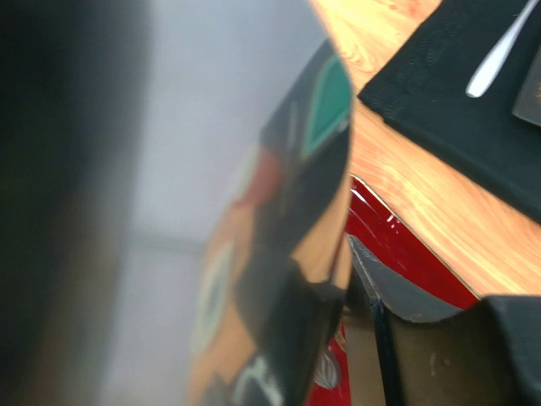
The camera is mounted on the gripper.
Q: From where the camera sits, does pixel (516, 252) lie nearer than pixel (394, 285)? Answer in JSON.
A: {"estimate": false}
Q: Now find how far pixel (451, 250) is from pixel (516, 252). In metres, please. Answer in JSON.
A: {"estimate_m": 0.053}
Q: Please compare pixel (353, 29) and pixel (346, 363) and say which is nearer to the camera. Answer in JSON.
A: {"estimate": "pixel (346, 363)"}
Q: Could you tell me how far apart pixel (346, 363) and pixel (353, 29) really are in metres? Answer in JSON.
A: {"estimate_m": 0.327}
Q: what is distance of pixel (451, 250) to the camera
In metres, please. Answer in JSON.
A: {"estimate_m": 0.302}
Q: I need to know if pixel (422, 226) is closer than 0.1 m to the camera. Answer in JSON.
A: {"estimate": false}
